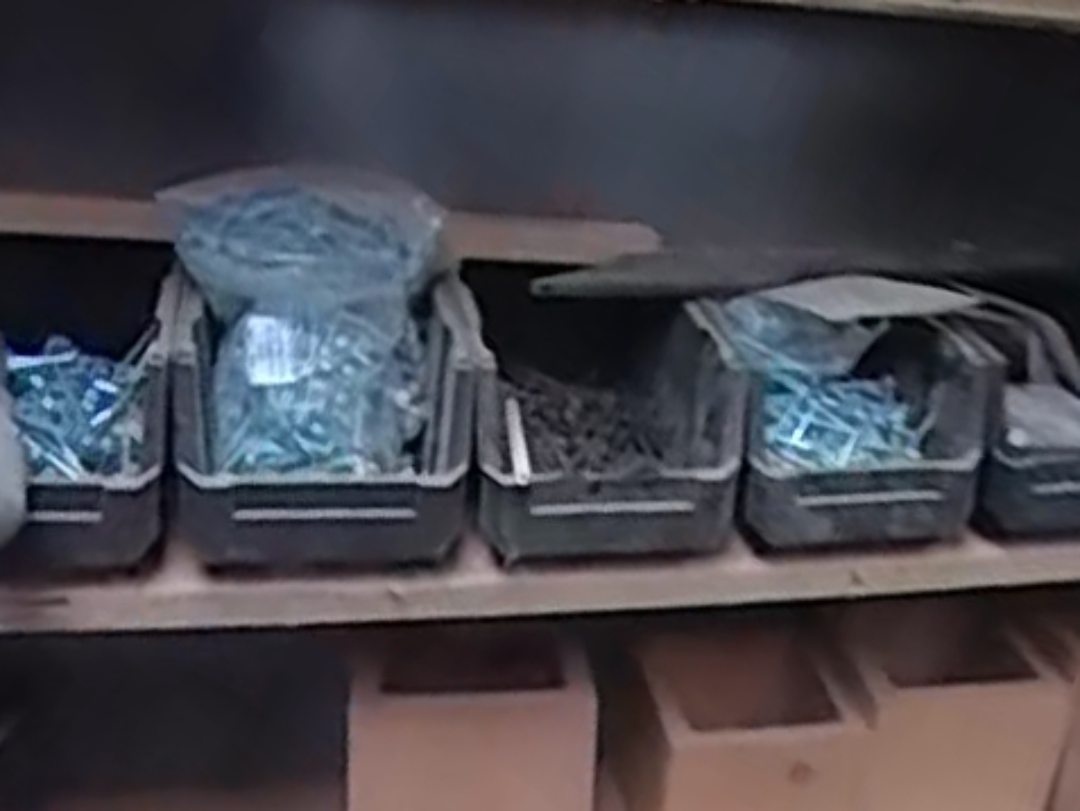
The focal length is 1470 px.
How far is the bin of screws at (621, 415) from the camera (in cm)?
79.2
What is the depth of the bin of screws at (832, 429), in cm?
78.7
